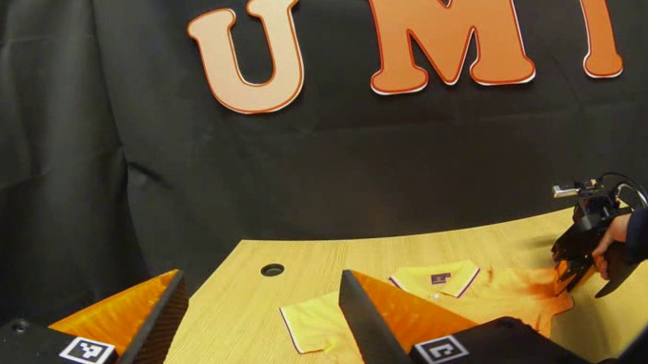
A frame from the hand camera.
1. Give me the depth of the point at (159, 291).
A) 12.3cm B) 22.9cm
A)
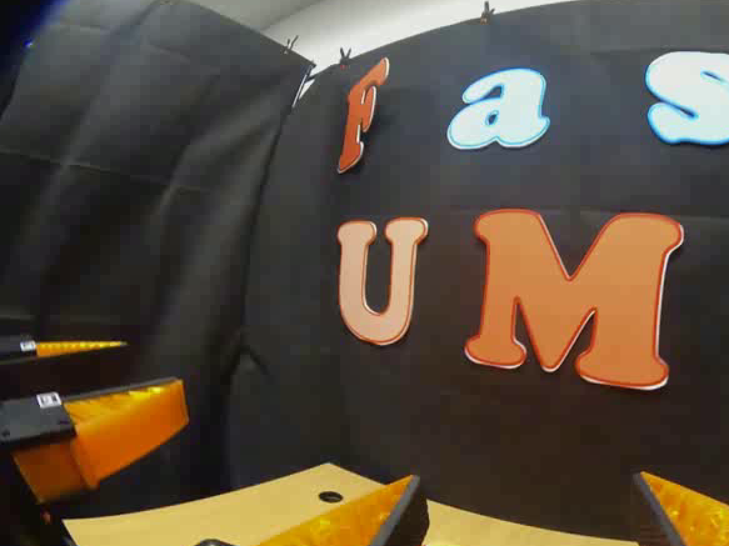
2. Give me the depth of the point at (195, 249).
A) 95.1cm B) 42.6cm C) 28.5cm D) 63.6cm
A)
